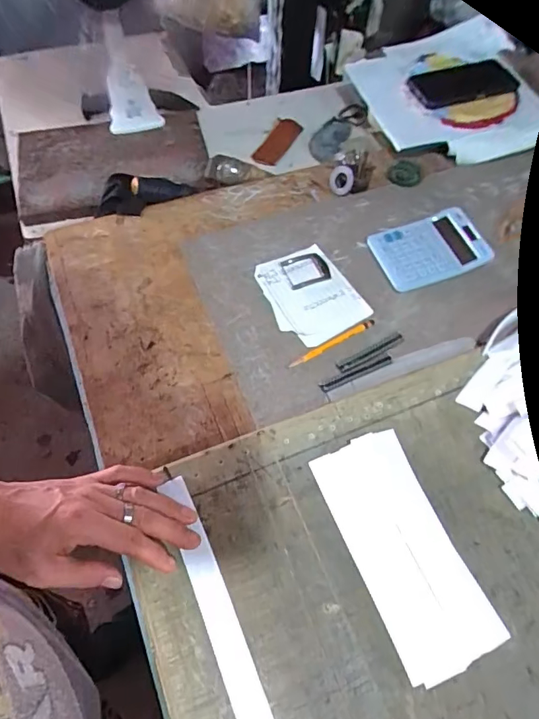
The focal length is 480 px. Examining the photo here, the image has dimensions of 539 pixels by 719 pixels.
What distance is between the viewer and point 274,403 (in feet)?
1.658

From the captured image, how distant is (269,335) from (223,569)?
25.5 cm

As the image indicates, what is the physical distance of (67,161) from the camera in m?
0.728

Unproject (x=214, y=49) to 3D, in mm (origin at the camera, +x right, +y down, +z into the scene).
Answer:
(-224, -1261, 1940)

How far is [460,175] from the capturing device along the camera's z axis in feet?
2.329

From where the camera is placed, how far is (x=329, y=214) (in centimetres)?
66.1

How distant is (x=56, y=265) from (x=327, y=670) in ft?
1.748

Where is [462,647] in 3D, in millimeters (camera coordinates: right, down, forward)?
(155, 231, 383)

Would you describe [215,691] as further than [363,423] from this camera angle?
No

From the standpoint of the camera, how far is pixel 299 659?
1.224 feet

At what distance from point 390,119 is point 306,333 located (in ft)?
1.359

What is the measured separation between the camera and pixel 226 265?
604 mm

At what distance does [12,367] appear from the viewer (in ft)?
4.803

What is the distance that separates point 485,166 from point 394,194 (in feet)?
0.500

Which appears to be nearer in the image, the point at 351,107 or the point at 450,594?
the point at 450,594

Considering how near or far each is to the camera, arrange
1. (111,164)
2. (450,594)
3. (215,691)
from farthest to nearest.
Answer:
1. (111,164)
2. (450,594)
3. (215,691)

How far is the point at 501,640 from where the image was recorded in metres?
0.387

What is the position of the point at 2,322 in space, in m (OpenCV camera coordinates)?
(-0.871, -0.122, 1.559)

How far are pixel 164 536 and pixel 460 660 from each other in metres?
0.256

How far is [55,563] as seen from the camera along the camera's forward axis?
37.1 cm

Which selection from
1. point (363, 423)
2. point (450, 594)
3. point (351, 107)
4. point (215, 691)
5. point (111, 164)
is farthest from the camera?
point (351, 107)

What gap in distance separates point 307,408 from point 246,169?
38.9cm

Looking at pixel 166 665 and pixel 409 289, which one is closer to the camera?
pixel 166 665
